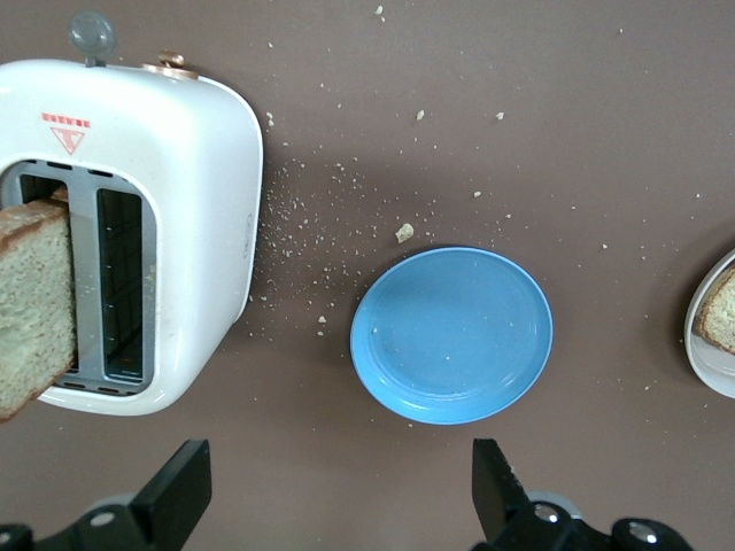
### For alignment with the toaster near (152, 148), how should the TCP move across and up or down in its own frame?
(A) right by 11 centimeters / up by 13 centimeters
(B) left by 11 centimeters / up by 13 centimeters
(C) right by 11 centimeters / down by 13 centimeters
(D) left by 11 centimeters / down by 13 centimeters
B

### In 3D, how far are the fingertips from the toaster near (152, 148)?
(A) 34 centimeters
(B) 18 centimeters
B

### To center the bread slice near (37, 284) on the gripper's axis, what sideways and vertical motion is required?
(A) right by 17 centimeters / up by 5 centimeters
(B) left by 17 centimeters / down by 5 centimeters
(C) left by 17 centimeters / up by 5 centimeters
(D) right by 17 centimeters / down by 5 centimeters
C

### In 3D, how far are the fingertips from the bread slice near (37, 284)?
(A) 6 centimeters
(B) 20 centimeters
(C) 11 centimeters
B

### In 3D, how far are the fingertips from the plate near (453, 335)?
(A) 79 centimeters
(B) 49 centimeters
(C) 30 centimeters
C

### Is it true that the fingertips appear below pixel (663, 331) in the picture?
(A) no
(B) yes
B

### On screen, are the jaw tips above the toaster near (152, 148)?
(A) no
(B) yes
A

